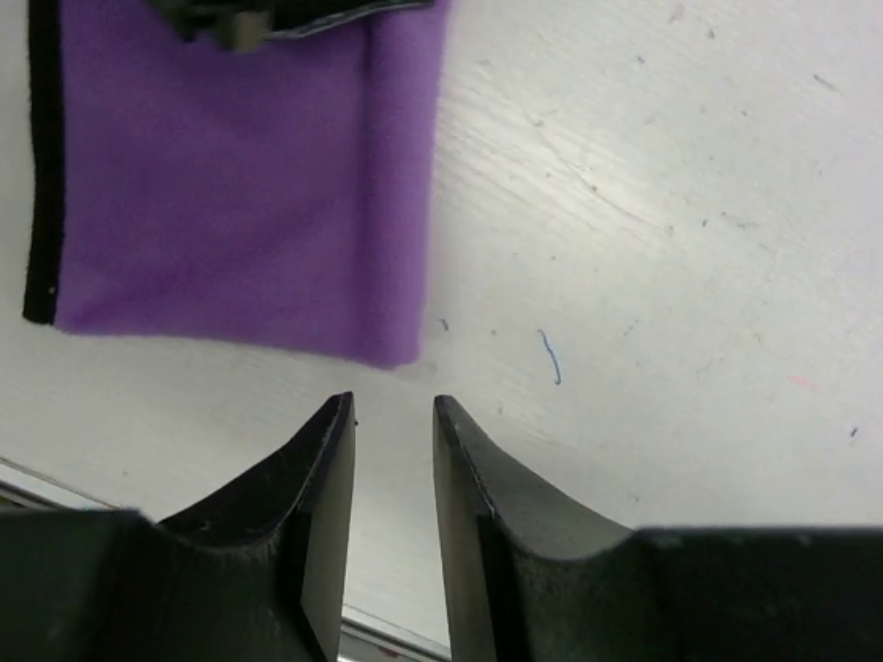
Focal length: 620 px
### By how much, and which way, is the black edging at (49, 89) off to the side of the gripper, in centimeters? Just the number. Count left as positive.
+11.8

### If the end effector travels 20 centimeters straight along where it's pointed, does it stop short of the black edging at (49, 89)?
nope

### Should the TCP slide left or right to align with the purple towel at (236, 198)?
left

